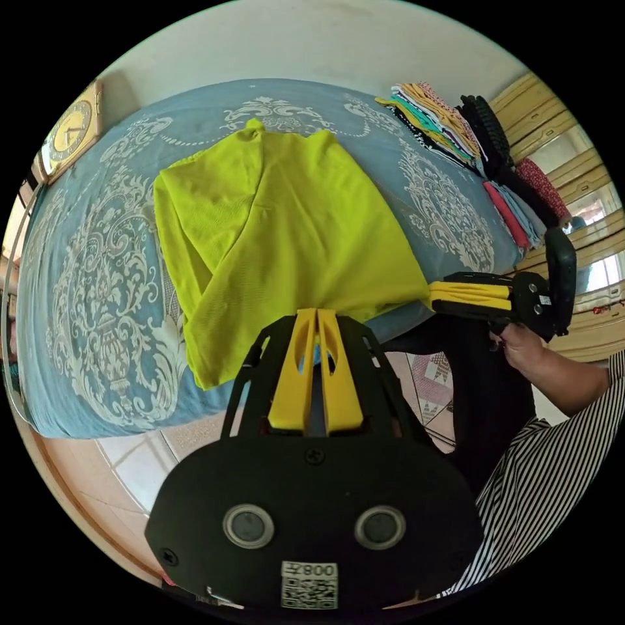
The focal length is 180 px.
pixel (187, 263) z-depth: 0.246 m
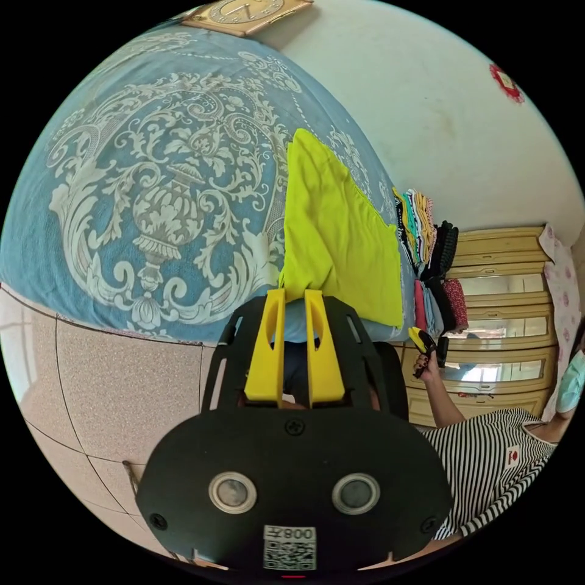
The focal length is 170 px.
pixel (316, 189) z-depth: 0.332 m
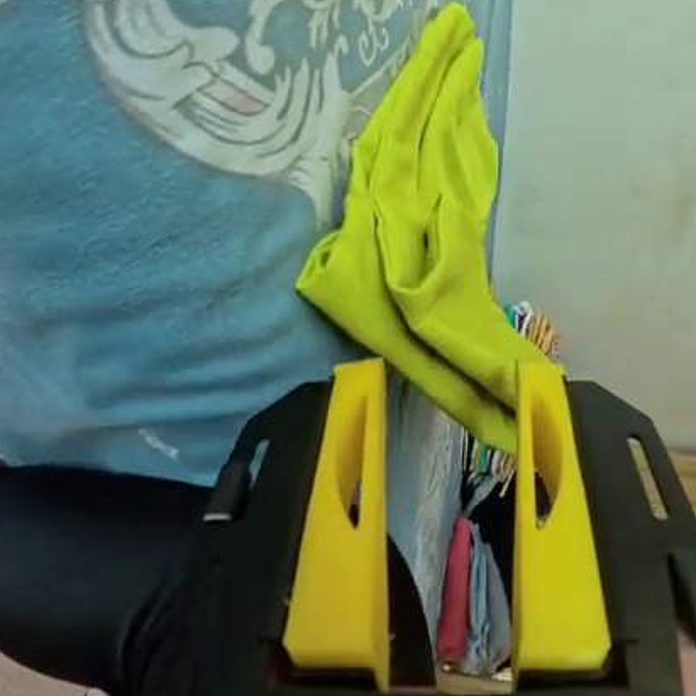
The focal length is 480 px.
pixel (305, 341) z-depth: 0.257 m
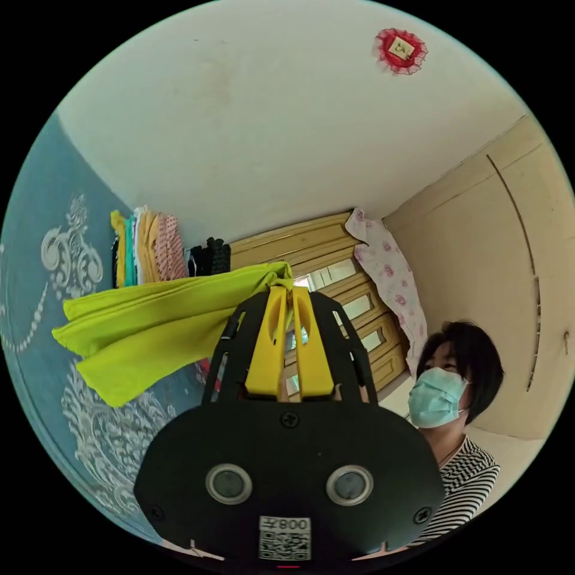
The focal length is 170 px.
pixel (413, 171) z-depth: 1.390 m
